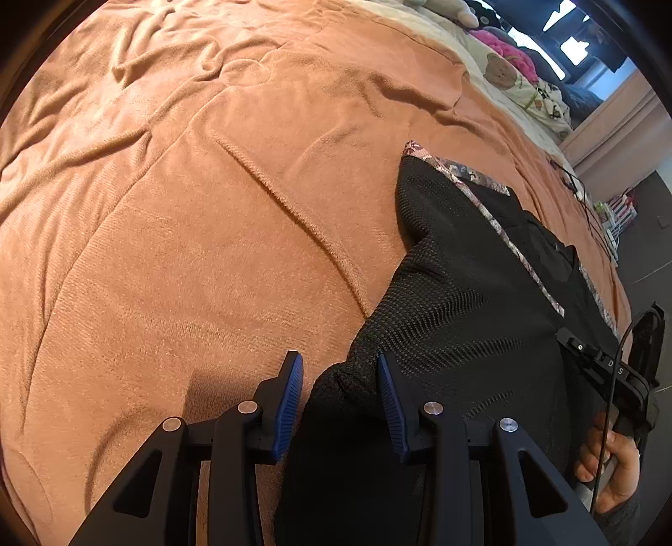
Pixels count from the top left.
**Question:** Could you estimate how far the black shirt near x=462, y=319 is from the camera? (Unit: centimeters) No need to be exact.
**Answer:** 14 cm

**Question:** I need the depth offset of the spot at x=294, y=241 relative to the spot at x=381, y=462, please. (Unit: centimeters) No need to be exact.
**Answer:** 3 cm

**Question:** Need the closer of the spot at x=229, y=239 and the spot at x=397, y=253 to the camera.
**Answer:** the spot at x=229, y=239

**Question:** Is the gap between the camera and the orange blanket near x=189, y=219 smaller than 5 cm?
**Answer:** no

